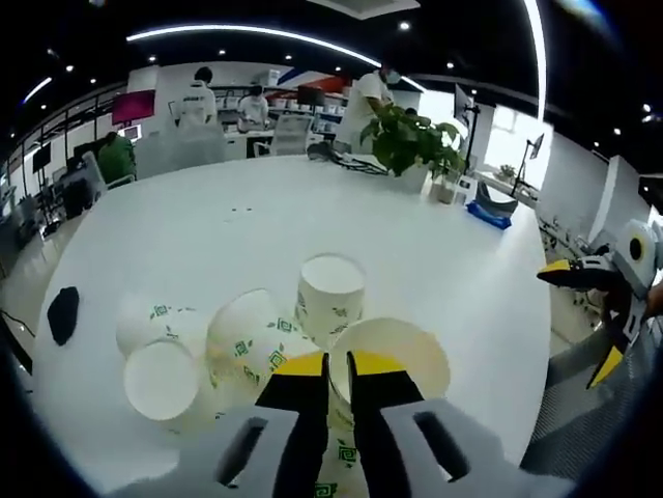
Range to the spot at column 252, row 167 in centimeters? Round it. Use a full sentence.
From the viewpoint of this photo, the spot at column 252, row 167 is 78 centimetres away.
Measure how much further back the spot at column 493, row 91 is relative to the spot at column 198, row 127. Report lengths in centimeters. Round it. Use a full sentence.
With the spot at column 198, row 127 set to zero depth, the spot at column 493, row 91 sits at 233 centimetres.
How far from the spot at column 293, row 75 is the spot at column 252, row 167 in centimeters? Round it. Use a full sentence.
The straight-line distance between the spot at column 252, row 167 and the spot at column 293, row 75 is 557 centimetres.
